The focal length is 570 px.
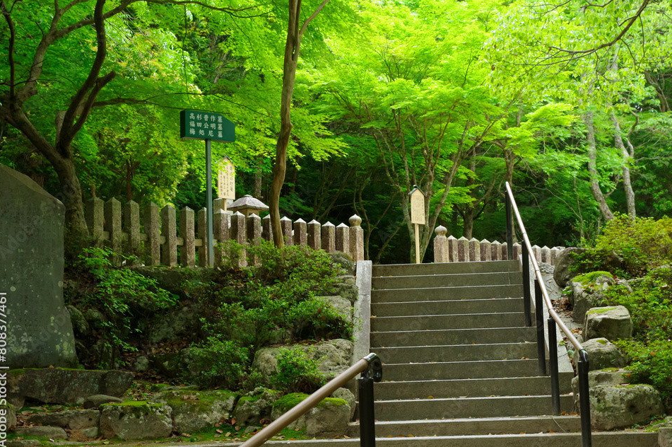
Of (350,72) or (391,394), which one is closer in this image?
(391,394)

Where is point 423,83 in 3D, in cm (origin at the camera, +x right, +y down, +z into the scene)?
(173, -276, 1129)

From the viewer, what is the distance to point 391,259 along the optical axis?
64.4ft

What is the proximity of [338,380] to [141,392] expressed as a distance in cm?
407

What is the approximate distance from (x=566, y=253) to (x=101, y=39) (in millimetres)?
6465

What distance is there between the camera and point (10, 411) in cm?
466

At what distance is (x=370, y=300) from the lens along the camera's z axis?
7190 millimetres

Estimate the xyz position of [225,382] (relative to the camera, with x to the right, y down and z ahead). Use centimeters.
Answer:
(-109, 157, 567)

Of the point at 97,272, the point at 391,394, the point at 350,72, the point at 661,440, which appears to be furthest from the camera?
the point at 350,72

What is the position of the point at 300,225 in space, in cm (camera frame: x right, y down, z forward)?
(-60, 4, 971)

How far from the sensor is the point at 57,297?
5.52m

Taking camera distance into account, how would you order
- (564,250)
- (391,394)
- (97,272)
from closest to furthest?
(391,394) → (97,272) → (564,250)

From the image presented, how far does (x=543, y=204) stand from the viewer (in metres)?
20.7

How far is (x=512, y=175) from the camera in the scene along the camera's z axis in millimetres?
18608

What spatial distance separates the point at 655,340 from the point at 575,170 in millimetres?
13199

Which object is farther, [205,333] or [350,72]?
[350,72]

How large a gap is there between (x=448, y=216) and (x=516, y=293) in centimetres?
1241

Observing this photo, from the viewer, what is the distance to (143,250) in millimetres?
7706

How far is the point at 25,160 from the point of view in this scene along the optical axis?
11158 mm

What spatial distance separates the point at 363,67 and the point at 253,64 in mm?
3560

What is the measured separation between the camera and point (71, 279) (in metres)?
6.67

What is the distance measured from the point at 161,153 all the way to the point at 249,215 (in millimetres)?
2749
